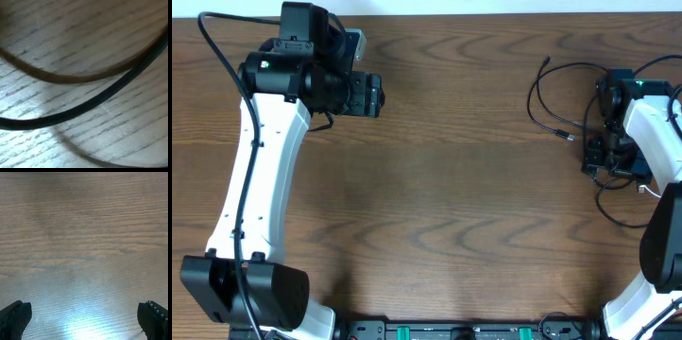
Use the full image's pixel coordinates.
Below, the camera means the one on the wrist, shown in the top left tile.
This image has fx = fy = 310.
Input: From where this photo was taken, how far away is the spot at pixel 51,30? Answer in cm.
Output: 14.3
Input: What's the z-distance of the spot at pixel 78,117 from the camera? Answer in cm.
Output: 16.3
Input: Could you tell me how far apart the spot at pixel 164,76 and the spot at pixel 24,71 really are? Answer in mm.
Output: 72
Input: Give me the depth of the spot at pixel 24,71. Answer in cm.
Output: 14.8
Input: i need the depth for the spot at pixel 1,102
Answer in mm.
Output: 152
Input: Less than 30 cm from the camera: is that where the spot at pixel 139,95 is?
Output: Yes.
